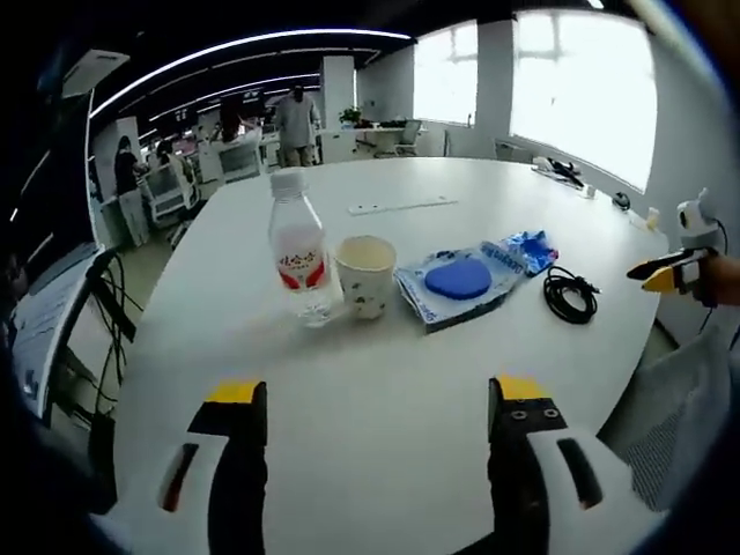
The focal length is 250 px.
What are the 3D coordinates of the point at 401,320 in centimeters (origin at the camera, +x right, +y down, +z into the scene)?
(2.9, 5.4, 29.0)

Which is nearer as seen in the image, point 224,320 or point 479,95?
point 224,320

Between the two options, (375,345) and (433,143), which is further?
(433,143)

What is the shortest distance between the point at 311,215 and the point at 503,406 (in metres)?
0.205

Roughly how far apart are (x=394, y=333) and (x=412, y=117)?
201.78 inches

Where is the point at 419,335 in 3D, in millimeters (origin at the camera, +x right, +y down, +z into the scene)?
(47, 69, 272)

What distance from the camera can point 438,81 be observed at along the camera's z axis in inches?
123.95

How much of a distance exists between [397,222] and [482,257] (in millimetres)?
198

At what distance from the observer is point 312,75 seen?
14.593 ft

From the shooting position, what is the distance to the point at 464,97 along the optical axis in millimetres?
2832

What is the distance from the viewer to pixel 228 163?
6.309 feet

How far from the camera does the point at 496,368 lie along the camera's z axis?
0.754 ft

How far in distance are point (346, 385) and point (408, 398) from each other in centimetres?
6.2

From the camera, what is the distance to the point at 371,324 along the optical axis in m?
0.286

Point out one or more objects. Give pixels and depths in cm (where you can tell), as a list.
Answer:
- white table (382,382): 22.6 cm
- paper cup (363,275): 24.5 cm
- coiled black cable (569,295)
- water bottle (300,258)
- blue wipes packet (523,250)

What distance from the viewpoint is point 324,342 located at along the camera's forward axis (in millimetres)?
264

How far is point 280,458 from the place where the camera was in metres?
0.156

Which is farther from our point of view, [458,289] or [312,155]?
[312,155]
